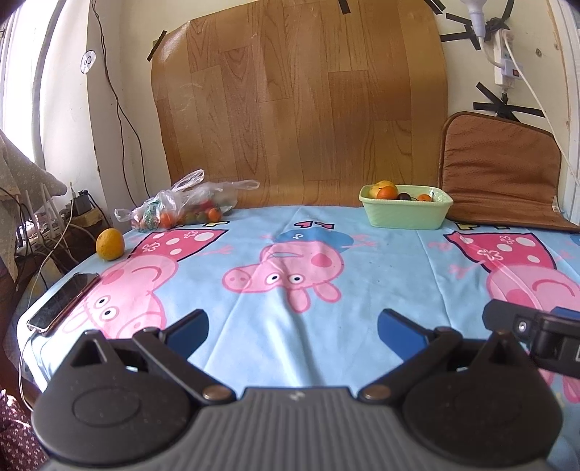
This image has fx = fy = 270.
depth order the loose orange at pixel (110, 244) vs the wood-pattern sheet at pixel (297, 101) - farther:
The wood-pattern sheet.
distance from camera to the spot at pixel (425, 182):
59 centimetres.
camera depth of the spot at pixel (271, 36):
49 centimetres.
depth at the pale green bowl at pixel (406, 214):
43 centimetres.
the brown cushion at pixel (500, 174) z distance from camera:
50 centimetres.
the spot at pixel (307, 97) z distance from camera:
55 centimetres.
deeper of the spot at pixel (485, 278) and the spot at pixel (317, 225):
The spot at pixel (317, 225).
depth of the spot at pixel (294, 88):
55 centimetres.
